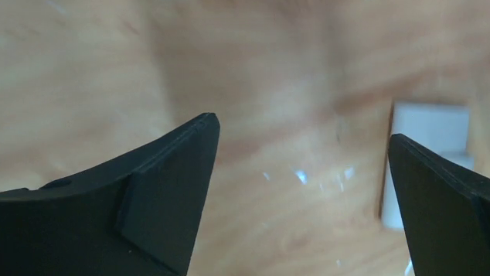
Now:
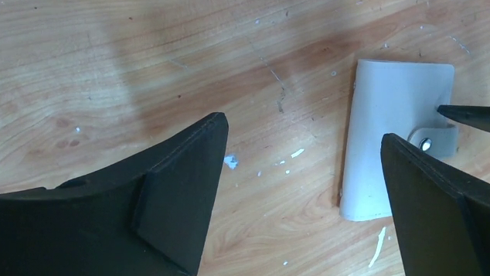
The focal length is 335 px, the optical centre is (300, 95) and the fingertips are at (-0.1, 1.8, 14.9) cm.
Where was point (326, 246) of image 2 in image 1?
[370, 251]
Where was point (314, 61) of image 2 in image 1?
[361, 103]
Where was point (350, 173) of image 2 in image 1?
[390, 189]
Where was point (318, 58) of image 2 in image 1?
[364, 101]
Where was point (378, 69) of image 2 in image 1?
[409, 110]
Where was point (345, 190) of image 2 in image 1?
[385, 203]
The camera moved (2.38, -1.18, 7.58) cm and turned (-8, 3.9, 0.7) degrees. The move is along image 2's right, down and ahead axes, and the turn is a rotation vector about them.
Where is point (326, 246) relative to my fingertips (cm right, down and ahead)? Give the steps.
In image 1: (370, 251)
Lens distortion: small
Without the rotation = (370, 251) rotated by (8, -3.9, -0.7) degrees = (345, 195)
Parallax in y = 195 − 246 = -51 px
Pixels from centre = 195 − 95 = 100 px
Depth = (focal length × move down − pixels from centre × move ahead) / parallax = (335 × (-1.18) − 100 × 7.58) / (-51) = (-395.3 − 758) / (-51) = -1153.3 / (-51) = 22.6 cm
Right of the camera = (x − centre x) × depth / focal length = (326 − 300) × 22.6 / 335 = 1.8 cm
Down from the camera = (y − centre y) × depth / focal length = (246 − 95) × 22.6 / 335 = 10.2 cm
Offset = (right, down, depth) − fingertips = (1.8, 10.2, 22.6) − (-0.1, 1.8, 14.9) = (1.9, 8.4, 7.7) cm
Would closing now pinch that exact spot? no
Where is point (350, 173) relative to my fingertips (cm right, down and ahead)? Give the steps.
In image 1: (390, 189)
Lens distortion: small
Without the rotation = (390, 189) rotated by (8, -3.9, -0.7) degrees = (365, 138)
Parallax in y = 138 − 173 = -35 px
Pixels from centre = 138 − 95 = 43 px
Depth = (focal length × move down − pixels from centre × move ahead) / parallax = (335 × (-1.18) − 43 × 7.58) / (-35) = (-395.3 − 325.94) / (-35) = -721.24 / (-35) = 20.6 cm
Right of the camera = (x − centre x) × depth / focal length = (350 − 300) × 20.6 / 335 = 3.1 cm
Down from the camera = (y − centre y) × depth / focal length = (173 − 95) × 20.6 / 335 = 4.8 cm
Offset = (right, down, depth) − fingertips = (3.1, 4.8, 20.6) − (-0.1, 1.8, 14.9) = (3.2, 3.0, 5.7) cm
Would closing now pinch that exact spot? no
